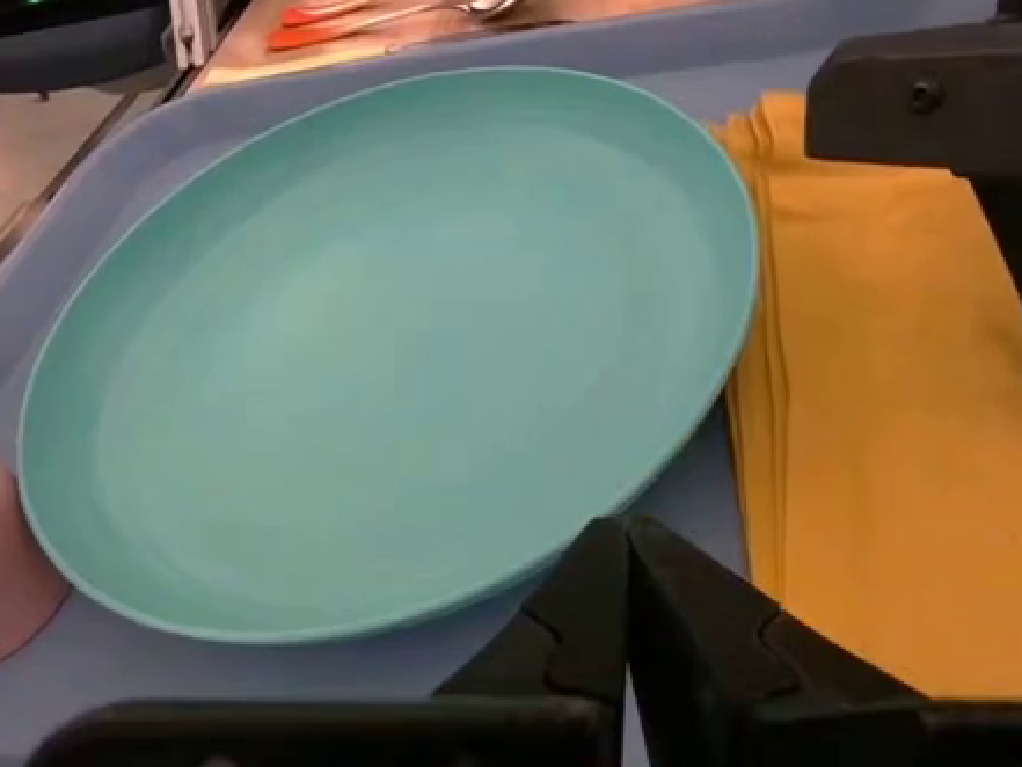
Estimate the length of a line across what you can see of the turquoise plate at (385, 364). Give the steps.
Physical size ≈ 23.5 cm
Edge pixels: (37, 534), (737, 183)
Size in pixels = sqrt((737 - 37)^2 + (534 - 183)^2) = 783 px
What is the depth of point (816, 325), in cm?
23.4
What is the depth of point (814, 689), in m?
0.059
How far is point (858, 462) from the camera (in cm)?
20.1
